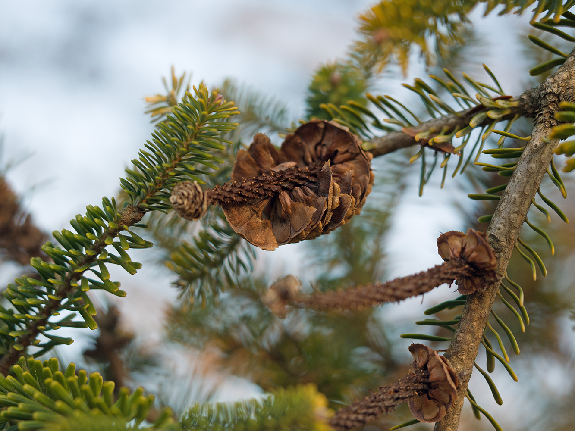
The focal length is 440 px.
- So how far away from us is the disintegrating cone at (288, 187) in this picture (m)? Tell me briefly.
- 0.143 m or so.
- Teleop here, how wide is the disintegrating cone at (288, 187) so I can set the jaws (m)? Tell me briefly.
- Looks like 0.036 m.
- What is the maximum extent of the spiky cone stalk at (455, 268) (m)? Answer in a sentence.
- It's about 0.063 m long.
